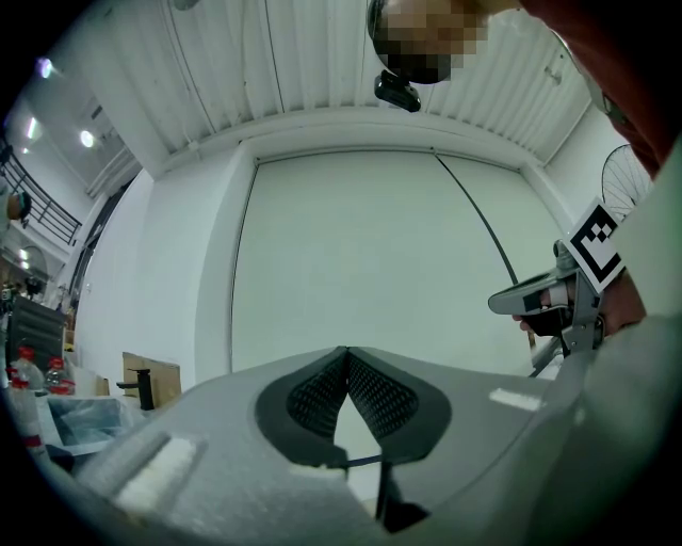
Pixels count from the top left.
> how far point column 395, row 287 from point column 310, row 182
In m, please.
0.892 m
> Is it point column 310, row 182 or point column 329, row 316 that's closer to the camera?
point column 329, row 316
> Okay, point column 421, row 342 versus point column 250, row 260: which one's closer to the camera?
point column 421, row 342
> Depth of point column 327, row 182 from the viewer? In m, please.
1.034 m
